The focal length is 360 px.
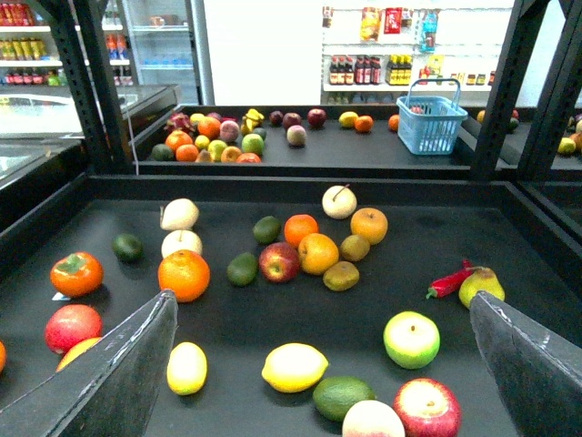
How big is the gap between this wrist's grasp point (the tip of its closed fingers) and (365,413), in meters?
0.399

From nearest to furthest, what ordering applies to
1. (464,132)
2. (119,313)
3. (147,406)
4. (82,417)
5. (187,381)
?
(82,417) < (147,406) < (187,381) < (119,313) < (464,132)

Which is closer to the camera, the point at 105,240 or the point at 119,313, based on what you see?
the point at 119,313

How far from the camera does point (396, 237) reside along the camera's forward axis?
86.8 cm

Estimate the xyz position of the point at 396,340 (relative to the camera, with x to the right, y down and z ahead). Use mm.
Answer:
(160, 178, 545)

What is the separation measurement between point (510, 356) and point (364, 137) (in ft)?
4.851

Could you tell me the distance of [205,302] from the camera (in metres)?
0.684

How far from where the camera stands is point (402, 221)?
36.51 inches

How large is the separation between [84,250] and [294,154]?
0.779m

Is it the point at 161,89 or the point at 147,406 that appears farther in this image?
the point at 161,89

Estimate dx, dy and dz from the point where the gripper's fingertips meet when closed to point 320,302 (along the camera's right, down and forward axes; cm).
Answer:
(4.8, 12.8, 58.2)

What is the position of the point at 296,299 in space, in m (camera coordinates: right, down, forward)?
(0.009, 0.146, 0.692)

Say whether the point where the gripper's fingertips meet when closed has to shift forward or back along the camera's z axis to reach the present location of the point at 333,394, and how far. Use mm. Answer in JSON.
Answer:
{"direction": "forward", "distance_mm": 380}

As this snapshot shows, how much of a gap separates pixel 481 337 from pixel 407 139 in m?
1.396

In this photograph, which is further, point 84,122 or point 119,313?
point 84,122

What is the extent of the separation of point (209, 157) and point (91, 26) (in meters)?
0.470

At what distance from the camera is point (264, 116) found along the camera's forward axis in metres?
1.723

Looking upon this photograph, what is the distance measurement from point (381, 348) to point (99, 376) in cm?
58.5

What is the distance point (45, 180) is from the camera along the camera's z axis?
88.9cm

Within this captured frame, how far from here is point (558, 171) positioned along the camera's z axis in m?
1.064

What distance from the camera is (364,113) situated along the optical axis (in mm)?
1727

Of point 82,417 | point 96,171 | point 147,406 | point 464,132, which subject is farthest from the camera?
point 464,132

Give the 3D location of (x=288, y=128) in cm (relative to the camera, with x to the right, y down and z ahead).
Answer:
(-1.0, -40.9, 157.6)

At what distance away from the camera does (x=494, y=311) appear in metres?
0.090

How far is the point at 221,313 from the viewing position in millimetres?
662

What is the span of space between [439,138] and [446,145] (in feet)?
0.137

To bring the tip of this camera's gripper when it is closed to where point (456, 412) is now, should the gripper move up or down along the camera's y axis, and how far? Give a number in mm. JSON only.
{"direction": "down", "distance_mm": 210}
